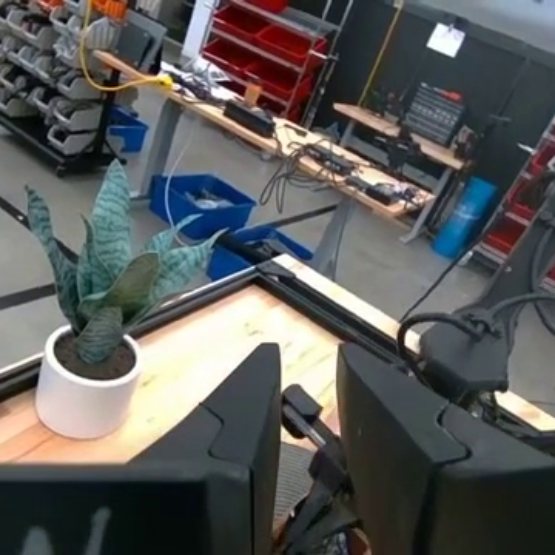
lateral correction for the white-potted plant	Left by 11.8 cm
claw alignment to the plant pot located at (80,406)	Left by 18.3 cm; down by 21.3 cm
